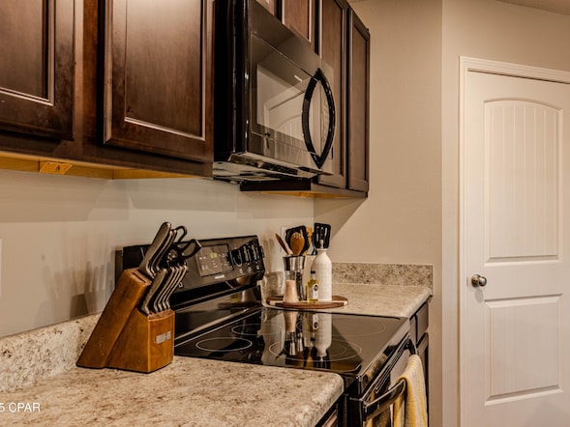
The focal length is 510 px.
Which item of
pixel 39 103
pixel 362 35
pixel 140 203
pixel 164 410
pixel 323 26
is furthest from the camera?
pixel 362 35

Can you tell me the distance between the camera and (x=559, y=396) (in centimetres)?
281

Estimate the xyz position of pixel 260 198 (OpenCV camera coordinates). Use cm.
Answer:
(-11, -7, 226)

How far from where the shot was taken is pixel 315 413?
96cm

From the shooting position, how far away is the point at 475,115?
106 inches

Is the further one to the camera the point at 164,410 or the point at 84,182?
the point at 84,182

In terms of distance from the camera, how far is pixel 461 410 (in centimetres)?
260

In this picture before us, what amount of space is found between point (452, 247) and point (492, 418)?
0.92 m

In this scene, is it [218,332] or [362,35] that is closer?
[218,332]

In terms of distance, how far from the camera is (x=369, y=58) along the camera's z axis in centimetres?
274

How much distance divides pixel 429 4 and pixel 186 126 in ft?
6.56

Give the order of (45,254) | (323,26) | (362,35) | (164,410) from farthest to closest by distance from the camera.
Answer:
(362,35), (323,26), (45,254), (164,410)

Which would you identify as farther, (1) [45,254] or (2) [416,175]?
(2) [416,175]

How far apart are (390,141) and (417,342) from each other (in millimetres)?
1061

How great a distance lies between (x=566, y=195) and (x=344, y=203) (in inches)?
47.8

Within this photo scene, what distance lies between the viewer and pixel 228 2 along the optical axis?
4.20 feet

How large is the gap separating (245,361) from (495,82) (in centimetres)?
218

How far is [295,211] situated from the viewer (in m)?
2.67

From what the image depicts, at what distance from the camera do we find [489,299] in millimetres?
2679

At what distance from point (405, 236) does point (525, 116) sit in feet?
3.02

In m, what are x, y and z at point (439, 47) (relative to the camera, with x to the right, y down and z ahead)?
(0.79, -0.84, 2.62)

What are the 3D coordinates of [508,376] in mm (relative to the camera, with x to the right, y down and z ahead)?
(1175, 857, 2718)

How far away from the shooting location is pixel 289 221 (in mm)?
2588
